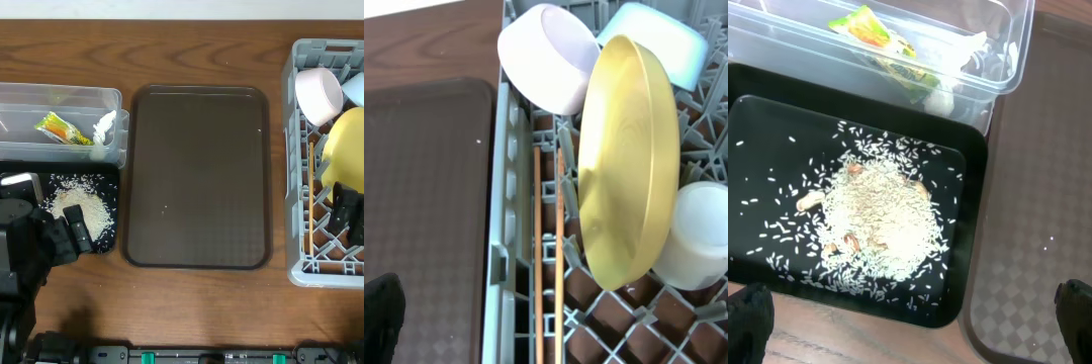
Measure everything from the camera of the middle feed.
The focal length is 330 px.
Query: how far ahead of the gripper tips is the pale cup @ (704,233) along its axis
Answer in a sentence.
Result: The axial distance from the jaws to the pale cup @ (704,233) is 12cm.
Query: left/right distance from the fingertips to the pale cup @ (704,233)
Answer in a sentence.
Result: The lateral shift required before the jaws line up with the pale cup @ (704,233) is 10cm to the right.
